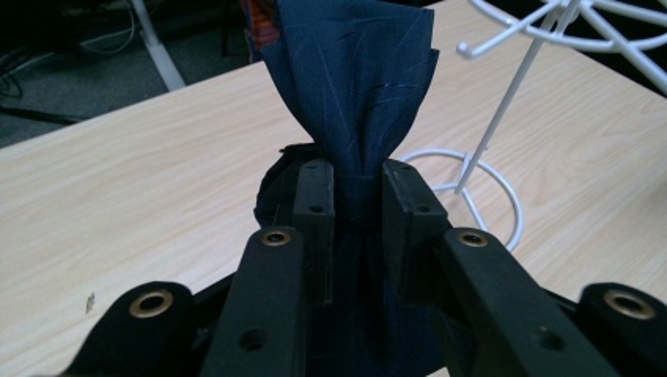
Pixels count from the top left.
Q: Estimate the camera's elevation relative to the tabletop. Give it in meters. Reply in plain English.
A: The camera is at 0.279 metres.
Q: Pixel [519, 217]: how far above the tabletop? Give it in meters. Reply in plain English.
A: Its height is 0.000 metres.
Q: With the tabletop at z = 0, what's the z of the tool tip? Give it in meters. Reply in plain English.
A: The tips are 0.188 metres up.
